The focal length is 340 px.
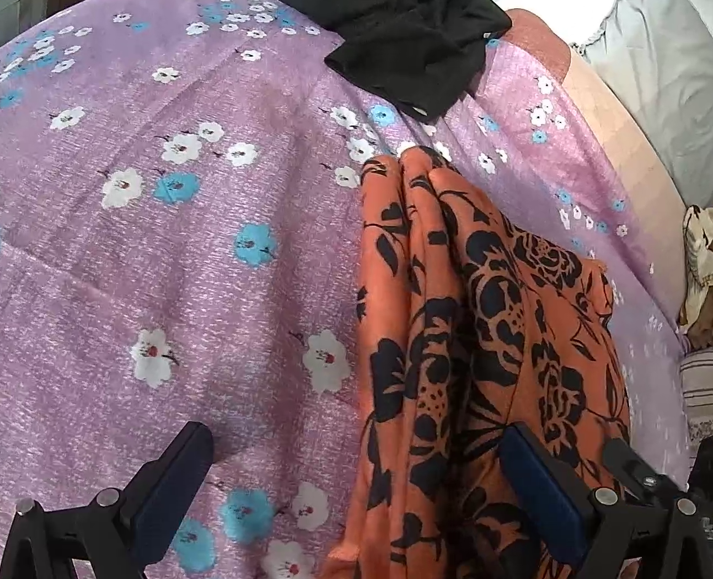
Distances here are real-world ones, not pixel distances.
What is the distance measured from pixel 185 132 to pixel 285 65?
125 millimetres

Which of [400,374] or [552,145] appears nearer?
[400,374]

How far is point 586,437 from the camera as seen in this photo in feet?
0.437

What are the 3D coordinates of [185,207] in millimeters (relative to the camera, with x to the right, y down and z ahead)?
(-77, -39, 138)

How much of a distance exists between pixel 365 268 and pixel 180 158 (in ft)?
0.373

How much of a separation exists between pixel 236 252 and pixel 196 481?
0.306 feet

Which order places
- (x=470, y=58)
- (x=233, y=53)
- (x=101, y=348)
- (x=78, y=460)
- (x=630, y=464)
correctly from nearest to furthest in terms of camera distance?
(x=78, y=460)
(x=101, y=348)
(x=630, y=464)
(x=233, y=53)
(x=470, y=58)

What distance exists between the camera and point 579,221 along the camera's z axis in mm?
376

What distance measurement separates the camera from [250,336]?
126mm

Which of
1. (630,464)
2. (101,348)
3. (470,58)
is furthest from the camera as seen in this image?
(470,58)

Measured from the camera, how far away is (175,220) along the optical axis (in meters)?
0.133

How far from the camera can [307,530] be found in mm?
101

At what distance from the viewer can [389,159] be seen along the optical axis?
0.172 m

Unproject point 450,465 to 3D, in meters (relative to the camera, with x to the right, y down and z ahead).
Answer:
(0.029, 0.053, 0.091)

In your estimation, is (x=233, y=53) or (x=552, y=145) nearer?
(x=233, y=53)

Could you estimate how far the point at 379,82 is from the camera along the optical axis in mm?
266

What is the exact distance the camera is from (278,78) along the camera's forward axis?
0.711 ft

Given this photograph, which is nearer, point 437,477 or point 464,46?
point 437,477

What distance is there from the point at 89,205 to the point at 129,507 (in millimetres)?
129

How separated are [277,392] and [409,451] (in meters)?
0.058

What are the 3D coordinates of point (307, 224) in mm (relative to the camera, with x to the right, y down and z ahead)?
(-24, -33, 166)

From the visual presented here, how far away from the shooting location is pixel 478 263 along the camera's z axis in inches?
4.87

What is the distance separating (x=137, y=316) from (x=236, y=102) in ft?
0.504
